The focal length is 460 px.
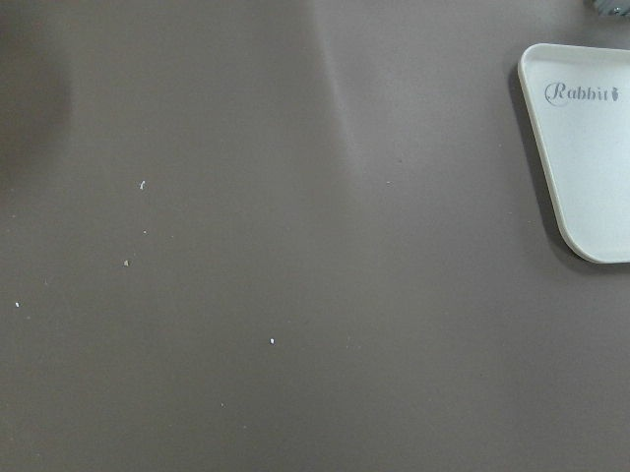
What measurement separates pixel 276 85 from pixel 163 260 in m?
0.17

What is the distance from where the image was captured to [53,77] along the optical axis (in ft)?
1.14

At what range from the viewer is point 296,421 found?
30.3 centimetres

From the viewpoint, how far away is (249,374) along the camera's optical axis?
1.007 feet

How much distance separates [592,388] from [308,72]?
341 millimetres

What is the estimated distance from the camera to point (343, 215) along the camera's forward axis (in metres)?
0.36

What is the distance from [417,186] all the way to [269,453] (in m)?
0.23

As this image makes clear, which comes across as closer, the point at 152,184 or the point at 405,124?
the point at 152,184

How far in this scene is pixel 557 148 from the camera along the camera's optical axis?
41.7cm

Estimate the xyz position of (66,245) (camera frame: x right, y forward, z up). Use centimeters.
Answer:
(-16.9, 31.1, -0.5)

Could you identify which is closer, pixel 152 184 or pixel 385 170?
pixel 152 184

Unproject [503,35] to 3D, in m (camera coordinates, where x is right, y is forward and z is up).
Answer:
(0.186, 0.452, 0.201)

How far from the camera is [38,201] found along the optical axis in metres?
0.32

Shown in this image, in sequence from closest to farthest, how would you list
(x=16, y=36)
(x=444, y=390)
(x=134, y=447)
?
(x=134, y=447) → (x=444, y=390) → (x=16, y=36)

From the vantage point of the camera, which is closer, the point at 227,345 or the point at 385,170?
the point at 227,345

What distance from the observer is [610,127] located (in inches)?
17.27

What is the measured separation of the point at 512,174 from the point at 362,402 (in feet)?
0.77

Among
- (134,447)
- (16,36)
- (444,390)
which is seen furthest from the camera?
(16,36)

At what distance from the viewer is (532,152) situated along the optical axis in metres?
0.41

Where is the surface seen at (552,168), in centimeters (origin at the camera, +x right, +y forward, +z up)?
(21.2, 40.9, 6.3)

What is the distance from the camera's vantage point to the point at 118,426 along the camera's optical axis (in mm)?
282

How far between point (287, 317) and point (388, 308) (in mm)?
75

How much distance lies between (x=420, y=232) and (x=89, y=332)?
9.82 inches
